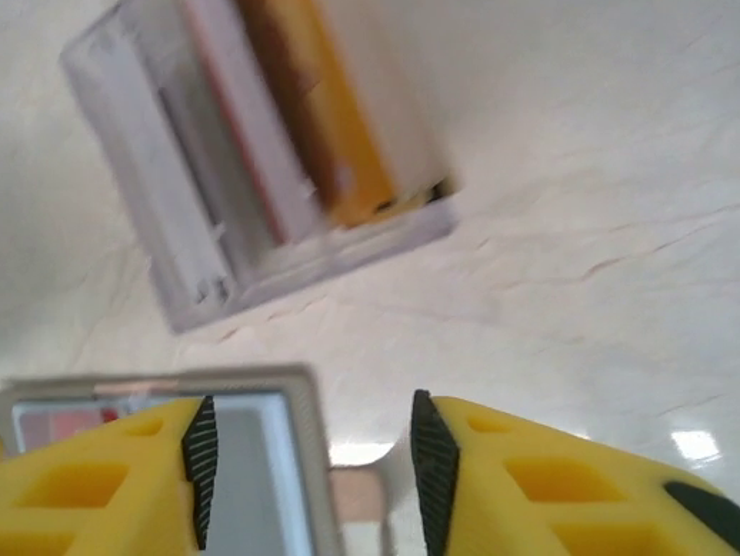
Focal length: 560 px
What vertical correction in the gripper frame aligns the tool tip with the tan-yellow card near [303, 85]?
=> Up 3.7 cm
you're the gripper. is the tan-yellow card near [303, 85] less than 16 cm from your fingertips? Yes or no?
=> Yes
